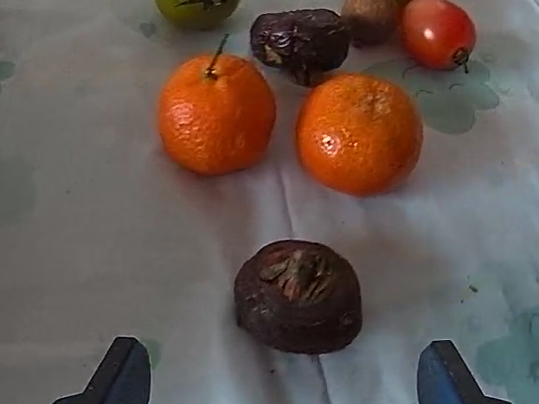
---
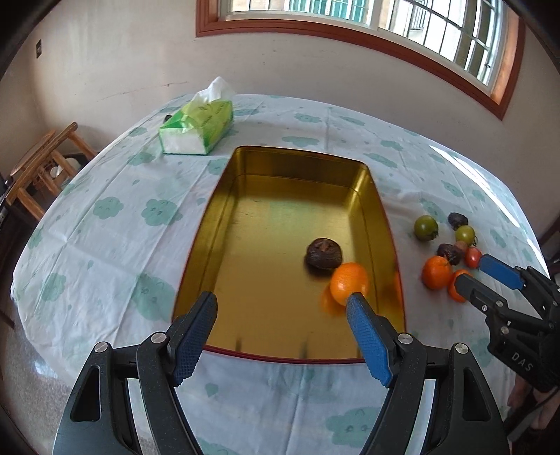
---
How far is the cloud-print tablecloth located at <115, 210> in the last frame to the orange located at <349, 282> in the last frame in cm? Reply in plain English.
Straight line: 31.3 centimeters.
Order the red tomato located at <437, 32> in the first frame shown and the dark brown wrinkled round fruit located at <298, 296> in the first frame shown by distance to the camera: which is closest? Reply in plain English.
It looks like the dark brown wrinkled round fruit is nearer.
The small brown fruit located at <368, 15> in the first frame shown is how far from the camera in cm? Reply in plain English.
The small brown fruit located at <368, 15> in the first frame shown sits about 21.0 centimeters away.
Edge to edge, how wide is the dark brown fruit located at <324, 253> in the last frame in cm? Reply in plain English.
Roughly 3.6 centimeters.
